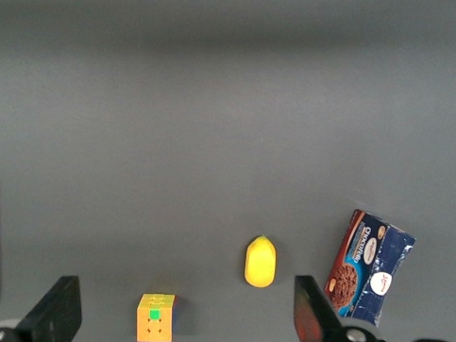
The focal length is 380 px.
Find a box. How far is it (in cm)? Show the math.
Location: (375, 247)
Edge pixels: (337, 256), (391, 281)
Span in the image = sqrt((391 - 337)^2 + (281 - 256)^2) = 60 px
Real span ≈ 8.5 cm
Depth = focal length * real span / span in the image = 380 * 8.5 / 60 = 53.8 cm
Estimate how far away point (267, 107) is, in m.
0.592
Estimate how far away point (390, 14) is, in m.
0.579
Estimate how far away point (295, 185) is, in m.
0.598
